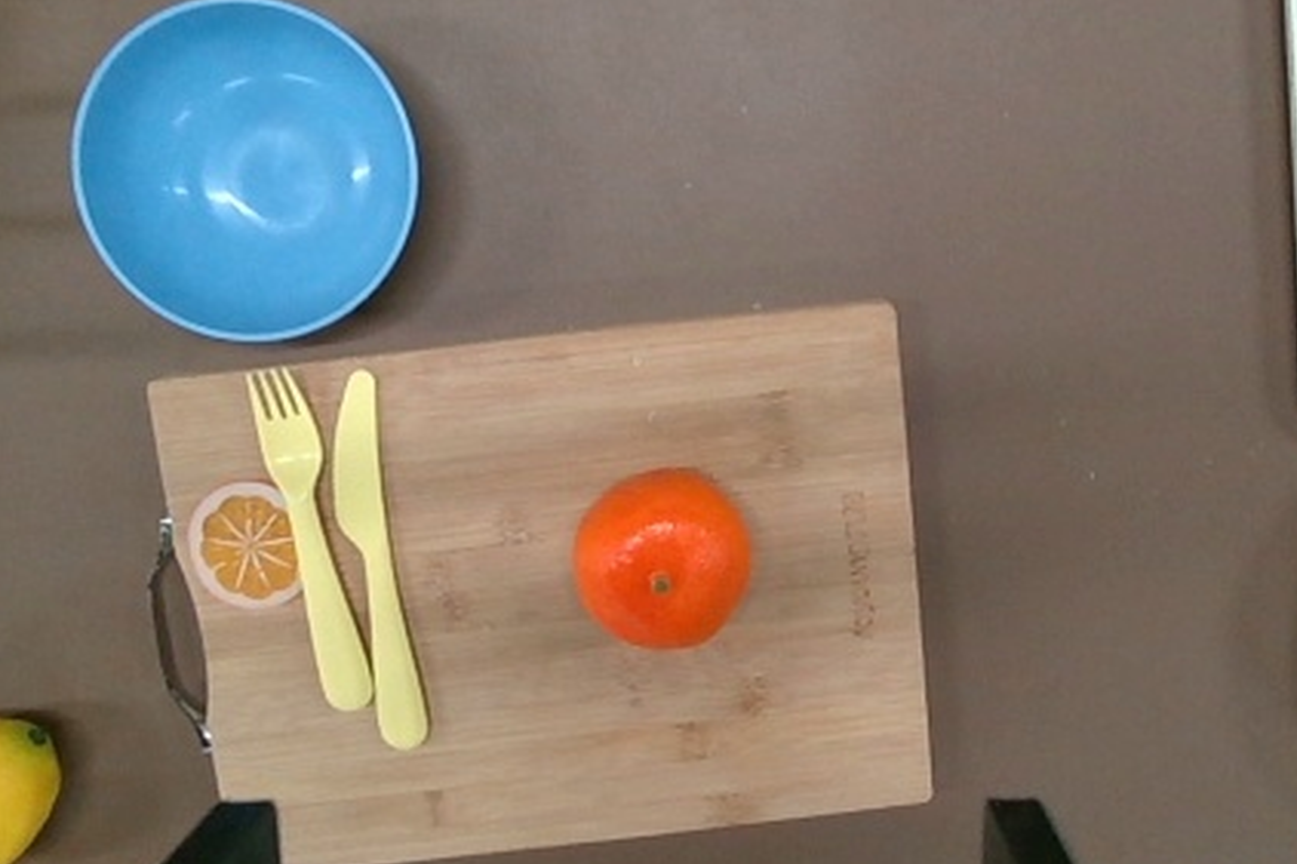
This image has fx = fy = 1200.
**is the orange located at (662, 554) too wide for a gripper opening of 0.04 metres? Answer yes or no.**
yes

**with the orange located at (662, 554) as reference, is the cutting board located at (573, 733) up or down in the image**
down

